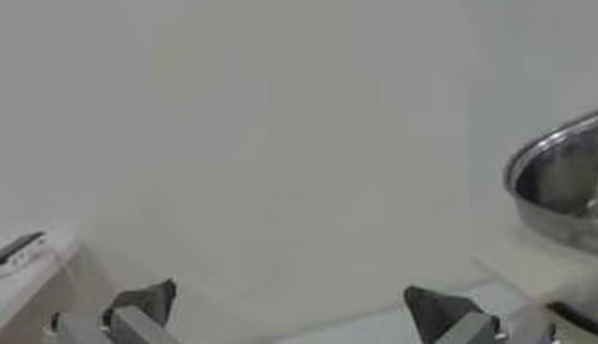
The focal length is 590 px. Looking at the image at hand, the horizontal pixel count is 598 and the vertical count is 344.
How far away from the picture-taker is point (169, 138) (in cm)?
70.5

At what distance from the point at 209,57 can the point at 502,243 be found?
0.418 meters

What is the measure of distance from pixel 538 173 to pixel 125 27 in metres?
0.476

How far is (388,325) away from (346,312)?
0.062m

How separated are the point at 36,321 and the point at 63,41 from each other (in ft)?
1.195

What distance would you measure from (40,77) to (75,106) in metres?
0.055

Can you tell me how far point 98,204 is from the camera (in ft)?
2.377

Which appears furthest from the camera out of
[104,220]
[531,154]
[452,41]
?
[104,220]

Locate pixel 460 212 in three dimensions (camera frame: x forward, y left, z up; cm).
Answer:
(71.8, -19.3, -4.9)

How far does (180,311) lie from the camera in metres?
0.751

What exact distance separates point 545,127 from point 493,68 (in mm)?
93

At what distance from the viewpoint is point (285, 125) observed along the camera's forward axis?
27.52 inches

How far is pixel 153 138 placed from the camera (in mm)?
705

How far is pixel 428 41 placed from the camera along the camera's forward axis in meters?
0.674

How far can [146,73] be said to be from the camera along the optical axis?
68.8 cm

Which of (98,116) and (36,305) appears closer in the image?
(98,116)

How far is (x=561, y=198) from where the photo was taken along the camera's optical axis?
0.486 metres

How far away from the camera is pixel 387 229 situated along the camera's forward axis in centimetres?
72.4

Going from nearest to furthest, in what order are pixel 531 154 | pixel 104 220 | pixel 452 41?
1. pixel 531 154
2. pixel 452 41
3. pixel 104 220

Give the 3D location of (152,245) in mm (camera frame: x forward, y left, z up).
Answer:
(734, 186, -92)

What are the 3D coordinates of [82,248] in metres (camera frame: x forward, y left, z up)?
(0.737, 0.276, -0.097)

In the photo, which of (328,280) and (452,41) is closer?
(452,41)

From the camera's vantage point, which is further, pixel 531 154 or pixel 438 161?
pixel 438 161
